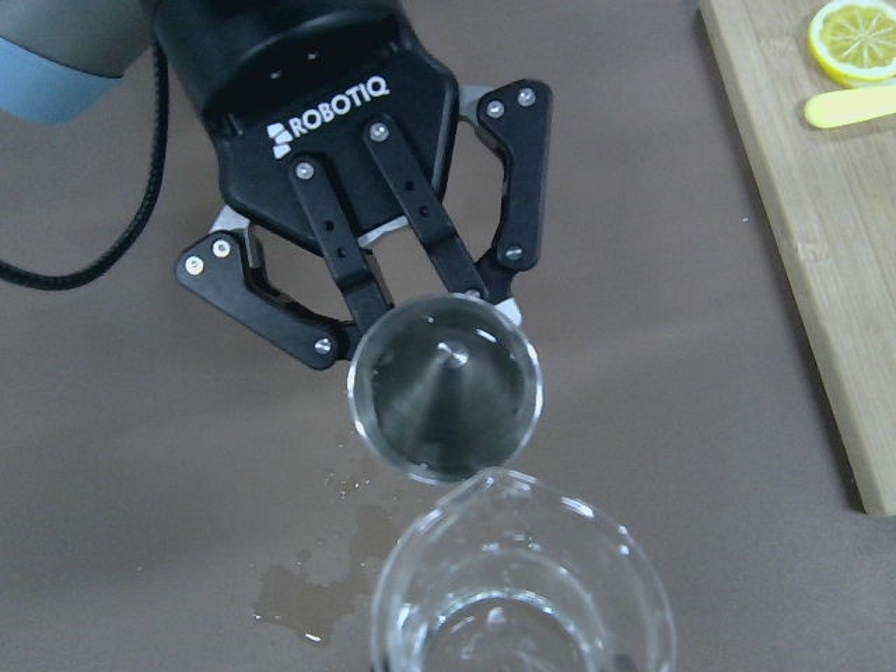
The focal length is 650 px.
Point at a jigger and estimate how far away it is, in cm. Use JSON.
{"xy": [443, 374], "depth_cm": 17.4}
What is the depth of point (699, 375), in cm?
36.6
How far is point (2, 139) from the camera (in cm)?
44.1
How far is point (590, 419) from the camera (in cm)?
36.5
